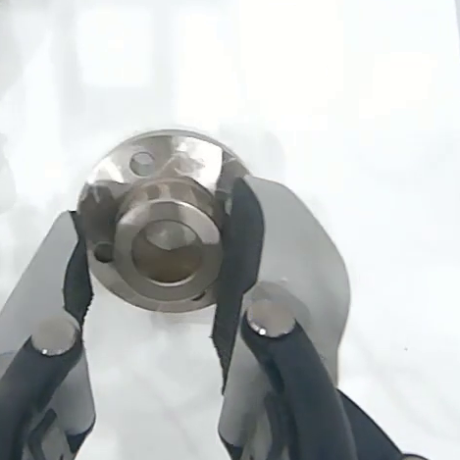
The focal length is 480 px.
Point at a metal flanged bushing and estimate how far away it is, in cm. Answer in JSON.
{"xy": [153, 202], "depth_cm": 11.7}
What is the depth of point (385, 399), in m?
0.163
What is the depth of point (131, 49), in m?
0.129
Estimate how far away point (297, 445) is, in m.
0.068
